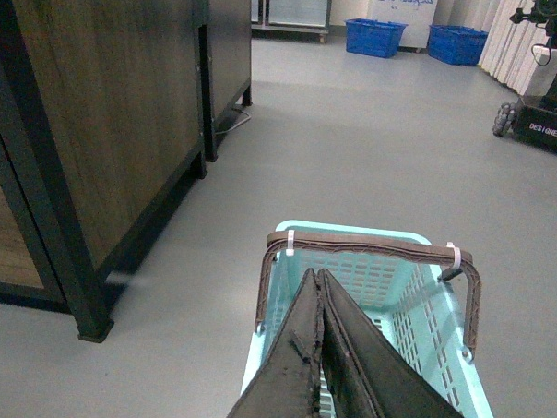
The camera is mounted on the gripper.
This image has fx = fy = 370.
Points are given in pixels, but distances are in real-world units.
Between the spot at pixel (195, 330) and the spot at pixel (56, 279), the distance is 26.6 cm.
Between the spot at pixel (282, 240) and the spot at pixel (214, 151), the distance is 92.6 cm.
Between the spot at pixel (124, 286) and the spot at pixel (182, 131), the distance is 46.5 cm.
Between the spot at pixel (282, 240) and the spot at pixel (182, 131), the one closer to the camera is the spot at pixel (282, 240).
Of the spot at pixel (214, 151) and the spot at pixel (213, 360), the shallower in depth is the spot at pixel (213, 360).
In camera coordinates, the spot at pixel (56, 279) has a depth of 63.6 cm.
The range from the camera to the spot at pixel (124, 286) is 80.2 cm.
